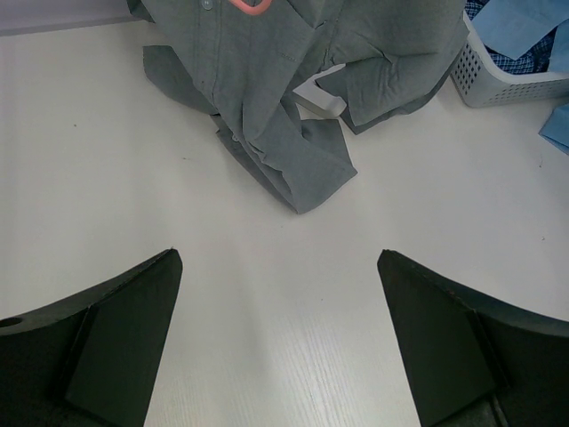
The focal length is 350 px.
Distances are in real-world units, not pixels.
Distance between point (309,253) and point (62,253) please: Somewhere around 29.8 centimeters.
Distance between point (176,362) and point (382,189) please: Somewhere around 34.0 centimeters.
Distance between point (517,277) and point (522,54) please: Somewhere around 29.8 centimeters.
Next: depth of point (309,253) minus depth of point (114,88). About -6.7 centimeters.
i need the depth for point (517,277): Close to 45.3 centimeters.
